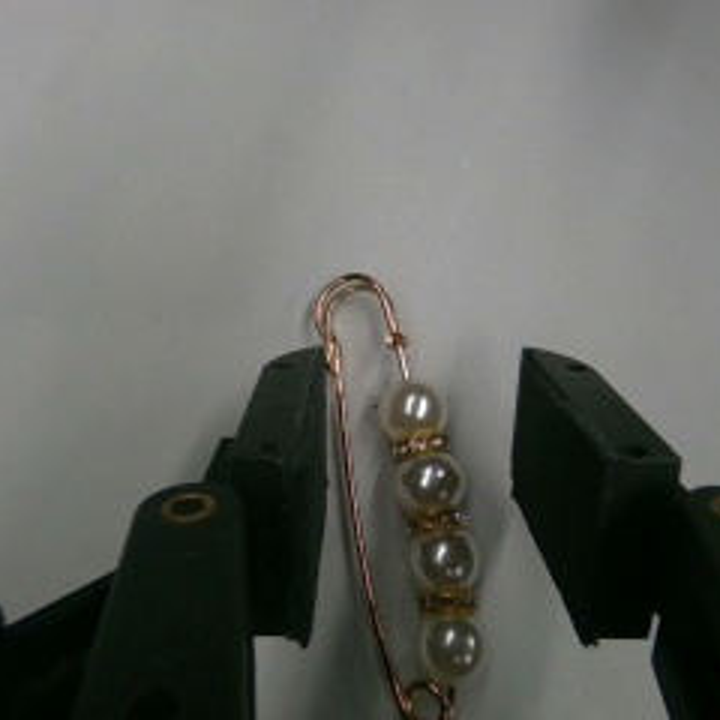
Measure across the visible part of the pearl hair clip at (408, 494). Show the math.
True span ≈ 2.1 cm
Edges: (345, 507), (462, 484)
Apparent span = √((462 − 345)² + (507 − 484)²) = 119 px
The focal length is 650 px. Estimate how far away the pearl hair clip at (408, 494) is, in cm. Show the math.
Distance = focal length × true span ÷ apparent span = 650 × 2.1 ÷ 119 = 11.5 cm
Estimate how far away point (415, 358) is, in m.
0.127
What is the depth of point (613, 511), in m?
0.072
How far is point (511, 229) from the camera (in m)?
0.137
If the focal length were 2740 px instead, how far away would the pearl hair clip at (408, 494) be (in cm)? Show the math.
Distance = focal length × true span ÷ apparent span = 2740 × 2.1 ÷ 119 = 48.4 cm
